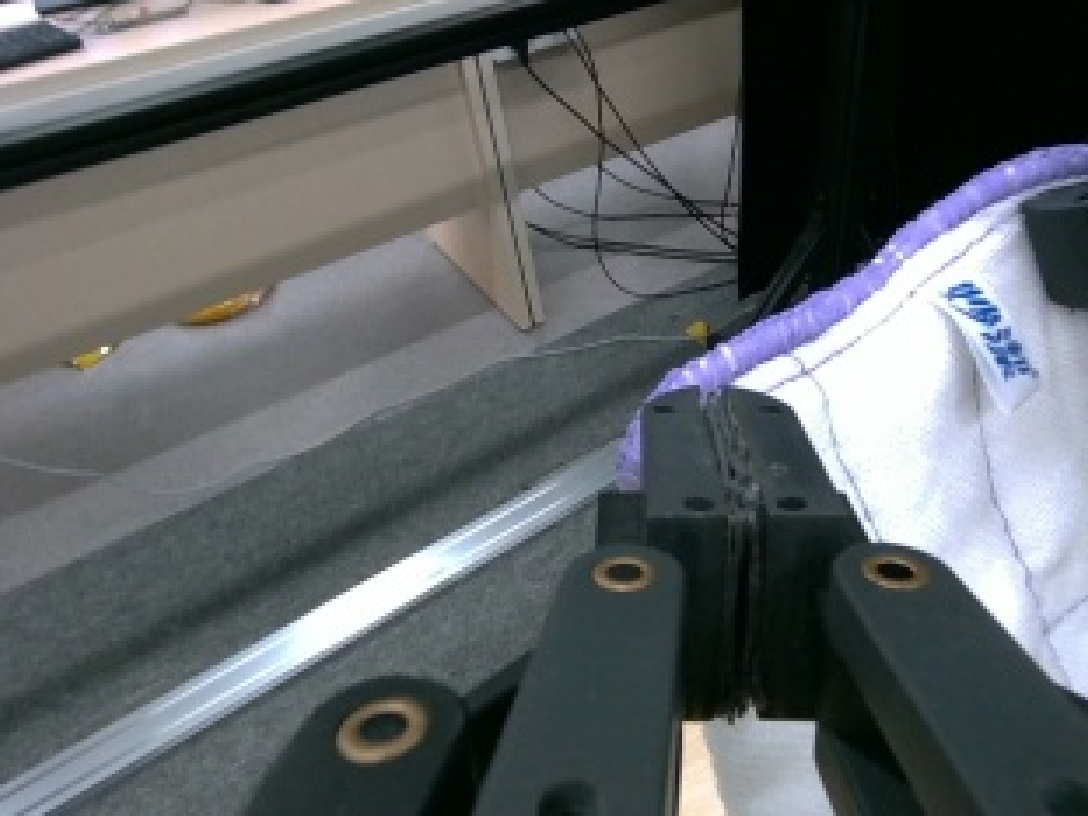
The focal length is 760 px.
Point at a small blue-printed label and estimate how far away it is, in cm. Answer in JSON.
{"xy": [967, 299], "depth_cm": 12.2}
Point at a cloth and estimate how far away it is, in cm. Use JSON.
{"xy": [967, 390], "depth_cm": 12.1}
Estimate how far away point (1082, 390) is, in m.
0.148
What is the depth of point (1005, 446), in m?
0.127
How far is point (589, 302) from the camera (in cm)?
182.1
